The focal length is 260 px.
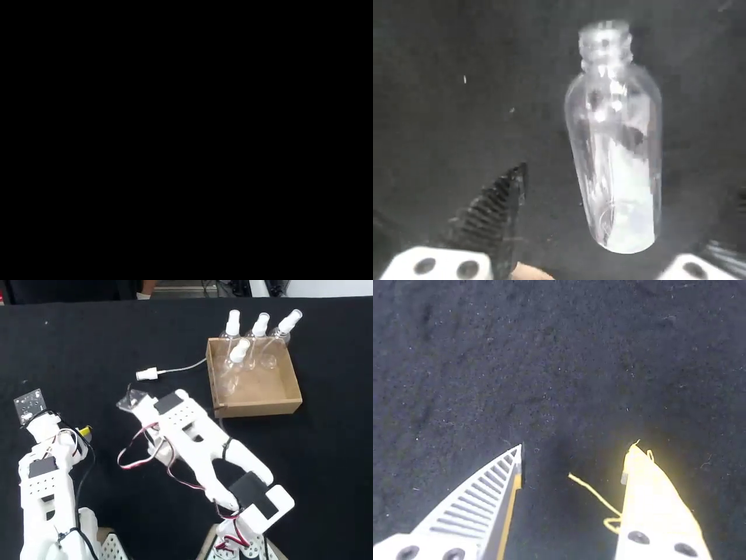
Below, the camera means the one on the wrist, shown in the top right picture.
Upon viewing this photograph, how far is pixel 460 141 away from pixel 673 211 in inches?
5.45

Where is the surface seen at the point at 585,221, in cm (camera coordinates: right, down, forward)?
(2.0, 5.8, 18.4)

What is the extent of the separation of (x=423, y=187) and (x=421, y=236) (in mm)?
58

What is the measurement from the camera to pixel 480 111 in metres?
0.14

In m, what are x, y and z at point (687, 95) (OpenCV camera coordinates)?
(0.061, -0.020, 0.124)

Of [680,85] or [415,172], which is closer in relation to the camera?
[680,85]

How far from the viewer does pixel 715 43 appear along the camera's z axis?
11.0 centimetres

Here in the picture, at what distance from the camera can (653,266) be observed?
0.21 meters

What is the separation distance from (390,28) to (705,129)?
15.7cm

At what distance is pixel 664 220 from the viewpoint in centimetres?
17.6

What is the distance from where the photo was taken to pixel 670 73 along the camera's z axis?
119 millimetres

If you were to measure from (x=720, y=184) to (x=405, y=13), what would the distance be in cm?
18.5

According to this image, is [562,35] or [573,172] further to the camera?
[573,172]

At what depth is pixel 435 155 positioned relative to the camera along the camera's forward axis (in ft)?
0.52

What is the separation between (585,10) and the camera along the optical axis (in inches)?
4.20

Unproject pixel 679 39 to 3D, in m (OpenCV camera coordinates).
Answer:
(0.051, -0.040, 0.110)

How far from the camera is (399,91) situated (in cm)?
13.7

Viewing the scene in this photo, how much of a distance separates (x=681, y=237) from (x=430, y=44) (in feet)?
0.65

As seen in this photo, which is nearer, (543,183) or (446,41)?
(446,41)

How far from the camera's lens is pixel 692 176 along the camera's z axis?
0.15m

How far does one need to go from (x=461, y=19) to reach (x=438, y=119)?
0.06m
